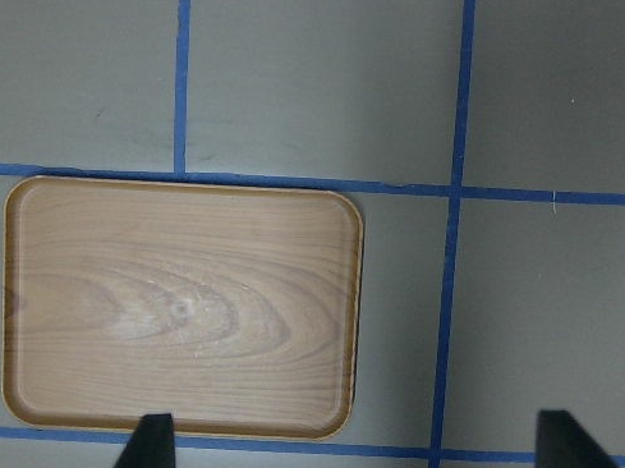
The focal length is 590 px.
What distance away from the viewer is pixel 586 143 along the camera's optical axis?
52.0 centimetres

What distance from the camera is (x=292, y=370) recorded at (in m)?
0.540

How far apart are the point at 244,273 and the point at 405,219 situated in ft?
0.495

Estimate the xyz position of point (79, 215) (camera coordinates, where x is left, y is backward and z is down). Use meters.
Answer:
(0.205, -0.518, -0.016)

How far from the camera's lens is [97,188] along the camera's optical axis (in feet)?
1.693

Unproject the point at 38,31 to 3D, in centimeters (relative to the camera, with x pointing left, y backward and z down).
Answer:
(23.5, -50.0, -17.4)

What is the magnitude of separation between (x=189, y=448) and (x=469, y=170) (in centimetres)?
35.7

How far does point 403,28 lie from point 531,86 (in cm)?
12.3

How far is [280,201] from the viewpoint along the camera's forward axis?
52.1 centimetres

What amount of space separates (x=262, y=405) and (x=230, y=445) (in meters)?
0.048

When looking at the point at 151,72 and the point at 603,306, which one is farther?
the point at 603,306

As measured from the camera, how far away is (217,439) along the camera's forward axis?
0.548m

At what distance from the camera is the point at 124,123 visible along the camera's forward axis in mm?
511

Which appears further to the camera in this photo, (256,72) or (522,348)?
(522,348)

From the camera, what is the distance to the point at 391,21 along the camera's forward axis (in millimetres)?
504

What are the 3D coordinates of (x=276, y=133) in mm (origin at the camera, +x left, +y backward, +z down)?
(31, -514, -88)

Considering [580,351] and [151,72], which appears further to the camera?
[580,351]

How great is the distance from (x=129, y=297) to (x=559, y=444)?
17.67 inches

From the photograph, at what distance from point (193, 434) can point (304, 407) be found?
10.5 centimetres

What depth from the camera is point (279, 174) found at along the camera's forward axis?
1.702 ft

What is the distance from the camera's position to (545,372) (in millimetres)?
546
